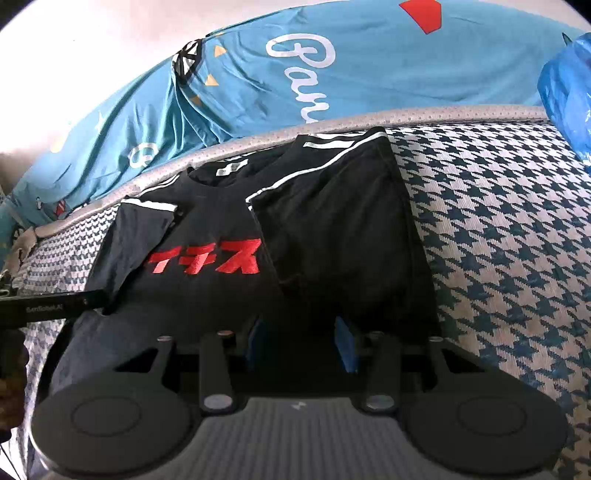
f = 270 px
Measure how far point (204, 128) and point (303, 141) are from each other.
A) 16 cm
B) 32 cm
A
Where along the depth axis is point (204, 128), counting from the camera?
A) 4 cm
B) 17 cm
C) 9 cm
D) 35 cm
D
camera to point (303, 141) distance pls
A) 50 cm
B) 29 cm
B
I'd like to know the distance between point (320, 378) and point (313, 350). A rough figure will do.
2 cm
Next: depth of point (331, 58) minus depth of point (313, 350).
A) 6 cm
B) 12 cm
B
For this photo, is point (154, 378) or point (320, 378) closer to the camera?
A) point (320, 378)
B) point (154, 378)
B
